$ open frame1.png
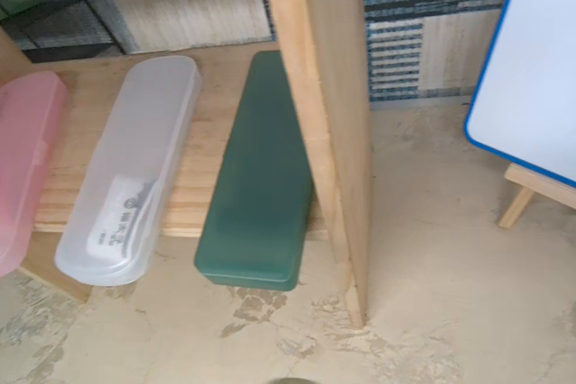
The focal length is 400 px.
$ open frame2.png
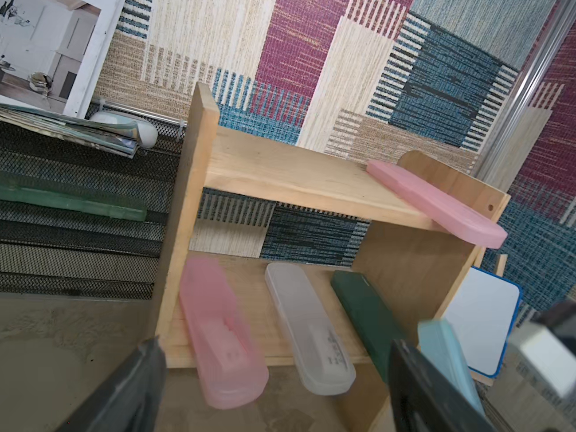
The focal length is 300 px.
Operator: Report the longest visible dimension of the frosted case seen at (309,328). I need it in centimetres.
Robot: 21.4
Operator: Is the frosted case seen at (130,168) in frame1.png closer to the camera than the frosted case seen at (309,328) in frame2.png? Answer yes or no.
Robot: Yes
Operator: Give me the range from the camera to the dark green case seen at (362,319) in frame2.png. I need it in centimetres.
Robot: 46.8
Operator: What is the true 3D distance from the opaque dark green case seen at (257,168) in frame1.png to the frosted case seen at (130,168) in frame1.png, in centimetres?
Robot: 11.6
